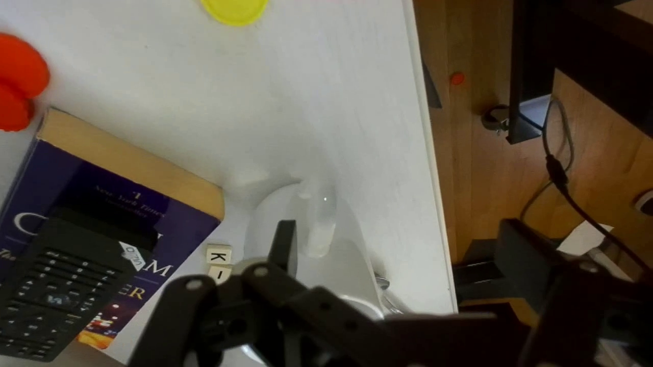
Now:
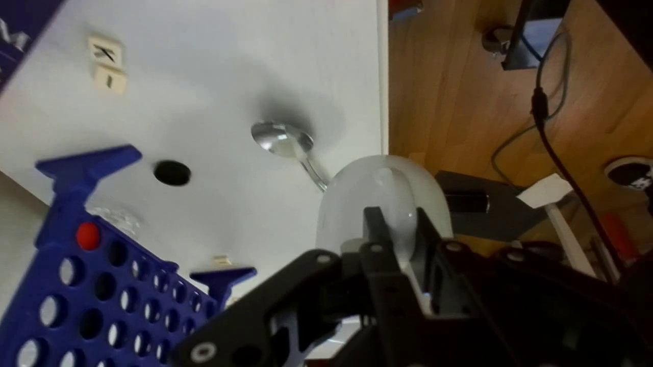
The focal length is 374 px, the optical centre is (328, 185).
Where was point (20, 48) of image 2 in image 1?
[164, 274]
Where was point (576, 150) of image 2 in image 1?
[600, 194]
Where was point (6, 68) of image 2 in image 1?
[150, 289]
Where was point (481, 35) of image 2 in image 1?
[480, 117]
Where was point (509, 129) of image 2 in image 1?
[529, 189]
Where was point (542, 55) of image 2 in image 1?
[542, 125]
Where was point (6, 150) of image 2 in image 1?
[122, 341]
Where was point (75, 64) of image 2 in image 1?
[192, 267]
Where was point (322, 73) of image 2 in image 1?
[392, 230]
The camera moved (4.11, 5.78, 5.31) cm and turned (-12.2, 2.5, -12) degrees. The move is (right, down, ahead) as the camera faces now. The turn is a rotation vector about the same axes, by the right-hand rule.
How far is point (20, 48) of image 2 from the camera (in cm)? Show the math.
Same point in image 1: (164, 274)
Lens distortion: small
Corrected for the turn = (164, 274) rotated by (12.2, -2.5, 12) degrees = (141, 157)
Disparity in x = 141 − 20 = 121 px
Pixels from centre = 141 − 328 = -187 px
Depth = (focal length × move right − pixels from centre × move ahead) / disparity = (374 × 4.11 − (-187) × 5.31) / 121 = (1537.14 − (-992.97)) / 121 = 2530.11 / 121 = 20.9 cm
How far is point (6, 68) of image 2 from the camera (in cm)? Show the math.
Same point in image 1: (150, 289)
Lens distortion: small
Corrected for the turn = (150, 289) rotated by (12.2, -2.5, 12) degrees = (125, 168)
Disparity in x = 125 − 6 = 119 px
Pixels from centre = 125 − 328 = -203 px
Depth = (focal length × move right − pixels from centre × move ahead) / disparity = (374 × 4.11 − (-203) × 5.31) / 119 = (1537.14 − (-1077.93)) / 119 = 2615.07 / 119 = 22.0 cm
